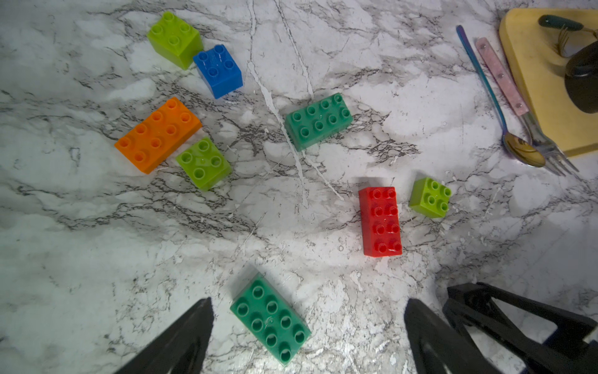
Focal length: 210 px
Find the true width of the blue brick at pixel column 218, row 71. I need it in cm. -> Close to 3.3 centimetres.
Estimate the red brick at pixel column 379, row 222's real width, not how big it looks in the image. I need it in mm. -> Maybe 35 millimetres.
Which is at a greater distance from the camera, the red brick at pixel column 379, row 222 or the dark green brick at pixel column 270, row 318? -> The red brick lies farther out.
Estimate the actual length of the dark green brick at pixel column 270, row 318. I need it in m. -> Approximately 0.063 metres.
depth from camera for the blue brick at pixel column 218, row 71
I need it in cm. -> Its depth is about 18.5 centimetres.
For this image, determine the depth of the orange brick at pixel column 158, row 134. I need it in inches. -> Estimated at 7.1 inches.
